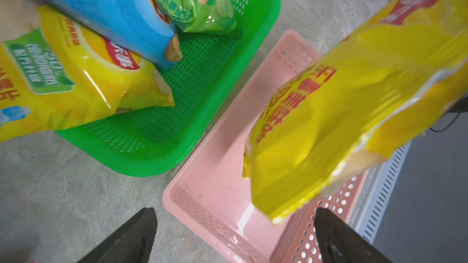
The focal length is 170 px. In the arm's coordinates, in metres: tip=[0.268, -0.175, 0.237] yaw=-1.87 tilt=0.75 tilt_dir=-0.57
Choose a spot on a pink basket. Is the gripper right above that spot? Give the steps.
Pink basket: pixel (207, 196)
Where the gripper would land: (207, 177)
Gap right in the picture ~ 0.002 m
Gap up in the picture ~ -0.029 m
Picture right, in the arm's axes = (cos(yaw), sin(yaw)) = (cos(-1.87), sin(-1.87)) = (-0.295, -0.956)
Picture up, in the arm's axes = (-sin(yaw), cos(yaw)) = (0.956, -0.295)
Move = gap right * picture right + gap up * picture up = 0.002 * (-0.295, -0.956) + (-0.029) * (0.956, -0.295) = (-0.028, 0.007) m
Target = tip + move = (0.268, -0.175) + (-0.028, 0.007) = (0.240, -0.168) m
Distance to move = sqrt((-0.028)**2 + 0.007**2) = 0.029 m
Lined up (within 0.02 m)? 0.029 >= 0.02, so no
